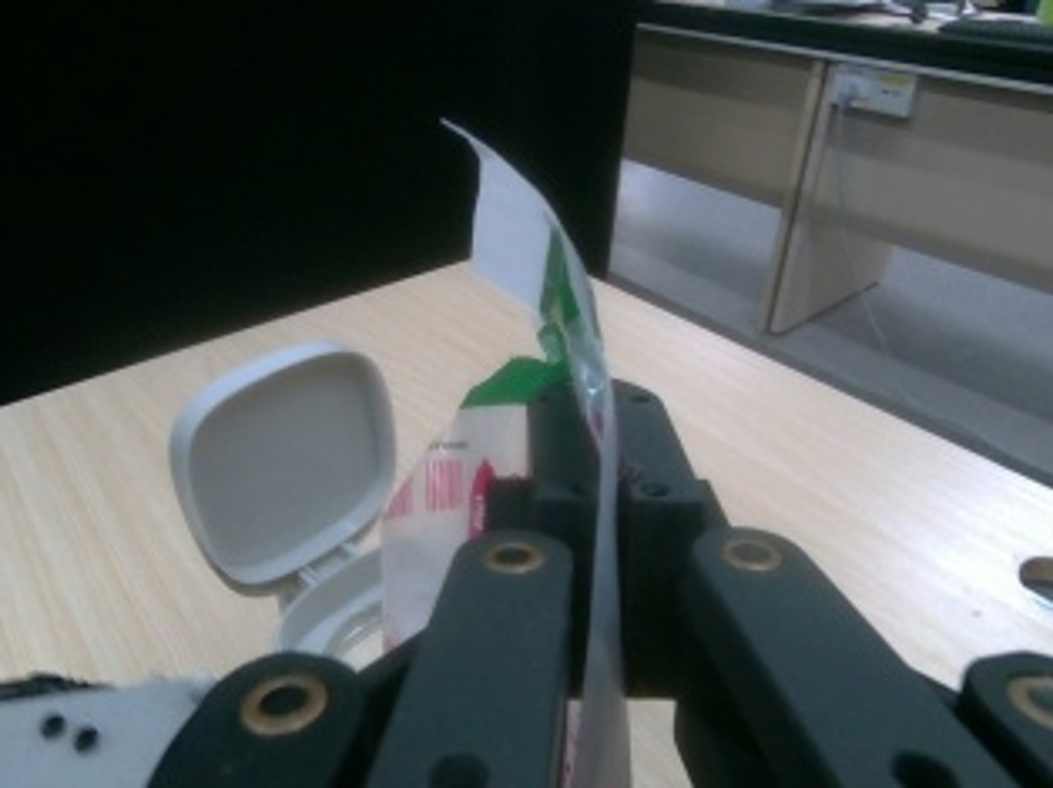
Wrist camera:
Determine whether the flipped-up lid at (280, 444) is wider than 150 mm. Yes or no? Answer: no
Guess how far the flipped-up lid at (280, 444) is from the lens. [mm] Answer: 231 mm
